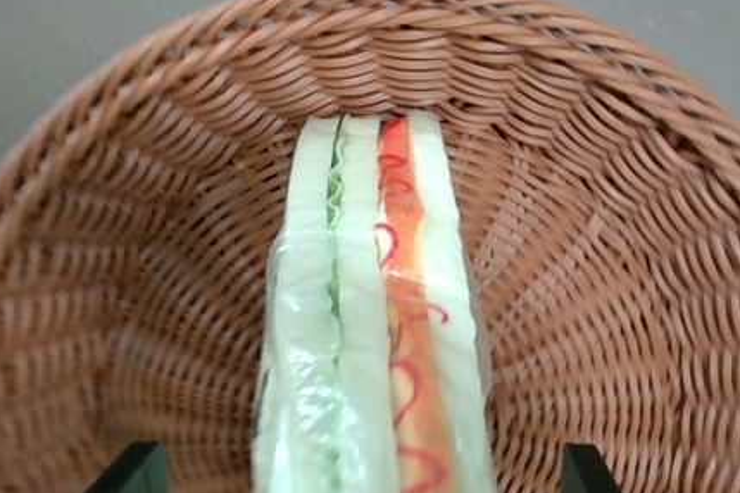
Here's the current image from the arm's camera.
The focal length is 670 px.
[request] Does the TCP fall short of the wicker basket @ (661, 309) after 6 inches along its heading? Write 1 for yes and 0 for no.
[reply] 0
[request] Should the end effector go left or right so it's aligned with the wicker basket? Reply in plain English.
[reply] For the wicker basket, it's right.
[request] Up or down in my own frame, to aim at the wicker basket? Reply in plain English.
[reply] Up from the camera's view.
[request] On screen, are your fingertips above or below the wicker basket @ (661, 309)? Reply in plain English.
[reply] In the picture, the fingertips are below the wicker basket @ (661, 309).
